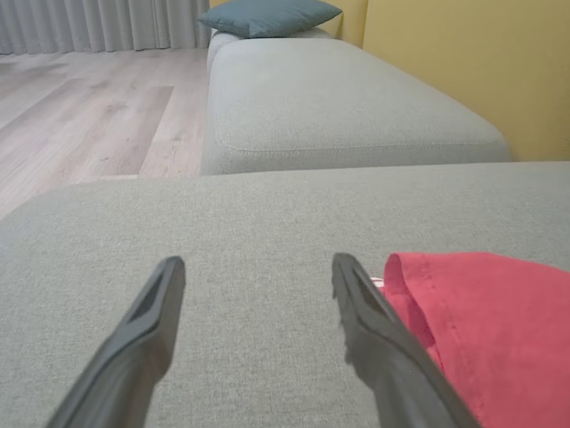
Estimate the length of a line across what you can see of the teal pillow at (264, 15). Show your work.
Actual span ≈ 64.9 cm
Opposite edges: (198, 19), (341, 11)
Apparent span = √((341 - 198)² + (19 - 11)²) = 143 px
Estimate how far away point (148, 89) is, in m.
2.277
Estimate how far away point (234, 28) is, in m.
1.596
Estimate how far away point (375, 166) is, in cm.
65.4
